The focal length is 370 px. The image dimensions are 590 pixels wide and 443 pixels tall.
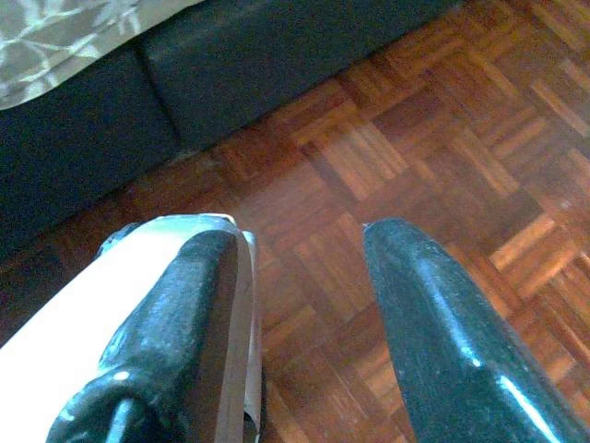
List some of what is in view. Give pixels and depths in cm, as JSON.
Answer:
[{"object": "parquet floor", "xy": [442, 149], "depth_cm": 70.6}]

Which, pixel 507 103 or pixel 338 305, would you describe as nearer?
pixel 338 305

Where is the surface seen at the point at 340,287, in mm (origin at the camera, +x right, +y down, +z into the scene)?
(75, 115, 611)

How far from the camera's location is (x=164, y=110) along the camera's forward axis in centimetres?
50.0

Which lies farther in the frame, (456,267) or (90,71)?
(90,71)

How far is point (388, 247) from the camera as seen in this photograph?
84 millimetres

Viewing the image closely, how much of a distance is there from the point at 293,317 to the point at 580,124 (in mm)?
690

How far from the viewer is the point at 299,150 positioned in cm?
68.4

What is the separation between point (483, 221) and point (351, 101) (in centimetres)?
32.7

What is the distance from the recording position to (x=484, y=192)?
2.244 feet

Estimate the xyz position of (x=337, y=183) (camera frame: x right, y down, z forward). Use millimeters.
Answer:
(78, -62, 674)

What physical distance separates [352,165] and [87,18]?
466 millimetres

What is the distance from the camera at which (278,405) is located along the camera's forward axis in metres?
0.547

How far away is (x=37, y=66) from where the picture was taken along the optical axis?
0.316 metres

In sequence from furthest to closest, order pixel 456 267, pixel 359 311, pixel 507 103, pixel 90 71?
pixel 507 103, pixel 359 311, pixel 90 71, pixel 456 267

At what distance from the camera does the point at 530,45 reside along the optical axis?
31.83 inches

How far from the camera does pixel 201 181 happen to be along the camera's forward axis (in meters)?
0.650

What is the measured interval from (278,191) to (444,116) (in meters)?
0.363
